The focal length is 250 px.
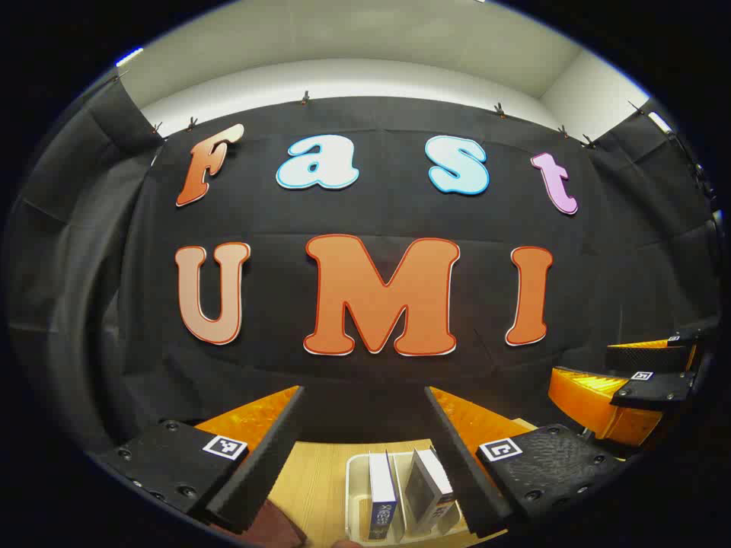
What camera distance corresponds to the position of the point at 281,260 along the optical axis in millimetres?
559

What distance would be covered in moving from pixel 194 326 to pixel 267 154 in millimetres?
603

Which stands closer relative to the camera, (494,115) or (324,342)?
(324,342)

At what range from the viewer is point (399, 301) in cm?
54.7

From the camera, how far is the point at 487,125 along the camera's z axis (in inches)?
24.27

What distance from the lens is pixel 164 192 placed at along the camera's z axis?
0.57 meters

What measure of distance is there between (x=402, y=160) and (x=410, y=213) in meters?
0.18

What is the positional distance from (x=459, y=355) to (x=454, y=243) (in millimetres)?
323

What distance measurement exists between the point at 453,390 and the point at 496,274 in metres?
0.38

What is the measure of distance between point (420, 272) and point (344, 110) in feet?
2.02

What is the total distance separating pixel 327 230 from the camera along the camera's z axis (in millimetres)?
571

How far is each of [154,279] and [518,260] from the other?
111.0 centimetres

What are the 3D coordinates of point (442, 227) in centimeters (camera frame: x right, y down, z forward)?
(19.4, -13.5, 58.2)

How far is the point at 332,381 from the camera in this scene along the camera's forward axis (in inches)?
21.37

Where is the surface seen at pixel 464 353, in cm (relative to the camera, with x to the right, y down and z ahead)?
(25.7, 23.2, 55.7)

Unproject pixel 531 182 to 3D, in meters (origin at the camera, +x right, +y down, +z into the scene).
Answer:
(0.545, -0.344, 0.606)

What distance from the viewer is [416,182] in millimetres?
590

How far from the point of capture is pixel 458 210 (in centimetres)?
58.8

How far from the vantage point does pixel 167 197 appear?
573 millimetres
